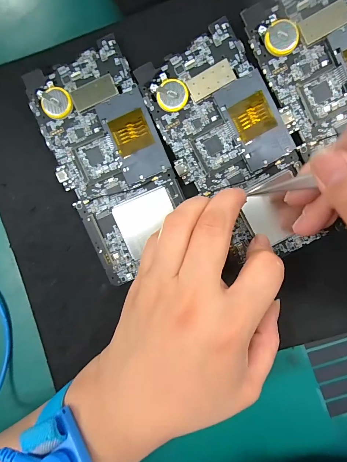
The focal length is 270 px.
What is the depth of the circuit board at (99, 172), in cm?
18.8
